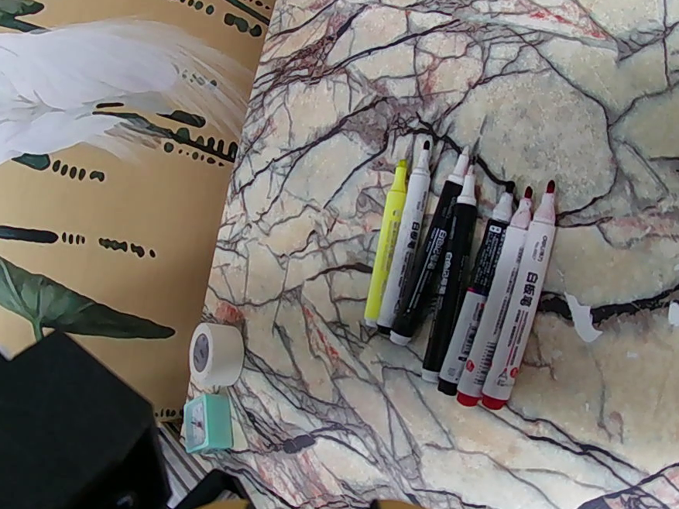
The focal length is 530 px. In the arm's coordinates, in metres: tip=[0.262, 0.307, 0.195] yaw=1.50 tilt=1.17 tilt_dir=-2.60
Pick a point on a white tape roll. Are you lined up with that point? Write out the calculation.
White tape roll: pixel (217, 353)
Spot straight below the gripper: (649, 412)
Offset right in the picture ≈ -0.408 m
Offset up in the picture ≈ 0.080 m
Picture right, in the arm's axes = (cos(yaw), sin(yaw)) = (cos(1.50), sin(1.50)) = (0.071, 0.997)
Picture up, in the arm's axes = (-sin(yaw), cos(yaw)) = (-0.997, 0.071)
Move = offset right * picture right + offset up * picture up = -0.408 * (0.071, 0.997) + 0.080 * (-0.997, 0.071) = (-0.109, -0.401) m
New position = tip + move = (0.262, 0.307) + (-0.109, -0.401) = (0.153, -0.094) m
Length of the move = sqrt((-0.109)^2 + (-0.401)^2) = 0.416 m
Lined up (within 0.02 m)? 0.416 >= 0.02, so no
